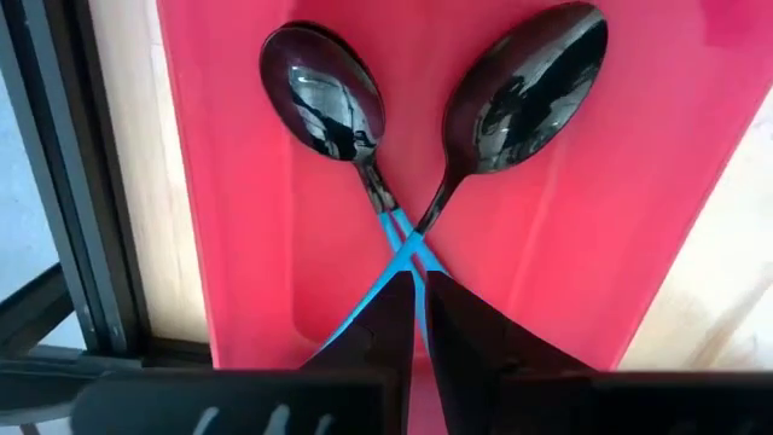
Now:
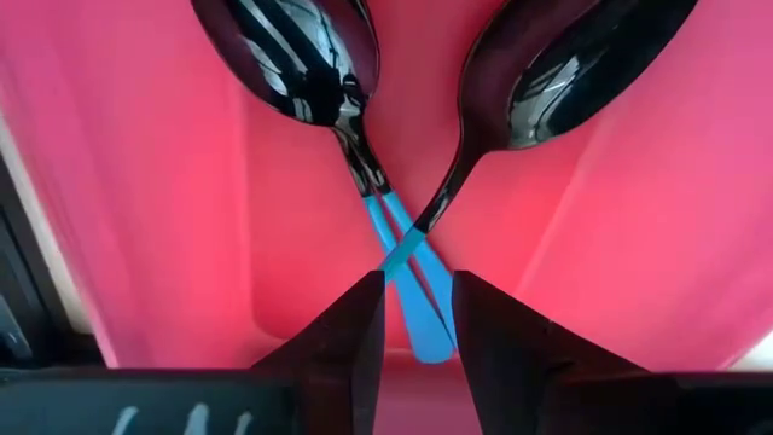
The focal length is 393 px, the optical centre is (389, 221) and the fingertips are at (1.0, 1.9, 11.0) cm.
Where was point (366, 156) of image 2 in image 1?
[379, 182]
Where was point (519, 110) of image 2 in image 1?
[484, 144]
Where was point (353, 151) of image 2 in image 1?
[369, 178]
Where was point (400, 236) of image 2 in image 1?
[404, 244]
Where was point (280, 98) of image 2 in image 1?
[317, 141]
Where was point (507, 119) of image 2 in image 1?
[476, 150]
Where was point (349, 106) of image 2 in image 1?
[364, 146]
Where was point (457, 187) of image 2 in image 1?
[443, 204]
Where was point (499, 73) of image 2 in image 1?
[468, 118]
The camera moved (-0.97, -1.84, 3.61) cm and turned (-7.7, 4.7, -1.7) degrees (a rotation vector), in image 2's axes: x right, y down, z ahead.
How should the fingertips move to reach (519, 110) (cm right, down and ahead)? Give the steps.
In image 1: (484, 144)
Lens distortion: small
With the camera's turn undone = (484, 144) rotated by (7.7, -4.7, 1.7) degrees = (456, 92)
Disparity in x = 456 - 519 = -63 px
Pixels from centre = 456 - 389 = 67 px
Depth = (focal length × move right - pixels from centre × move ahead) / disparity = (393 × (-0.97) - 67 × 3.61) / (-63) = (-381.21 - 241.87) / (-63) = -623.08 / (-63) = 9.9 cm
Right of the camera = (x - centre x) × depth / focal length = (519 - 389) × 9.9 / 393 = 3.3 cm
Down from the camera = (y - centre y) × depth / focal length = (110 - 221) × 9.9 / 393 = -2.8 cm
From the fingertips = (right, down, depth) - fingertips = (3.3, -2.8, 9.9) - (1.0, 1.9, 11.0) = (2.3, -4.7, -1.1) cm
Between the fingers? no
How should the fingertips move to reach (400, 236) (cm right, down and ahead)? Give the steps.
In image 1: (404, 244)
Lens distortion: small
With the camera's turn undone = (404, 244) rotated by (7.7, -4.7, 1.7) degrees = (372, 191)
Disparity in y = 191 - 236 = -45 px
Pixels from centre = 191 - 221 = -30 px
Depth = (focal length × move down - pixels from centre × move ahead) / disparity = (393 × (-1.84) - (-30) × 3.61) / (-45) = (-723.12 - (-108.3)) / (-45) = -614.82 / (-45) = 13.7 cm
Right of the camera = (x - centre x) × depth / focal length = (400 - 389) × 13.7 / 393 = 0.4 cm
Down from the camera = (y - centre y) × depth / focal length = (236 - 221) × 13.7 / 393 = 0.5 cm
From the fingertips = (right, down, depth) - fingertips = (0.4, 0.5, 13.7) - (1.0, 1.9, 11.0) = (-0.6, -1.4, 2.7) cm
Between the fingers? no
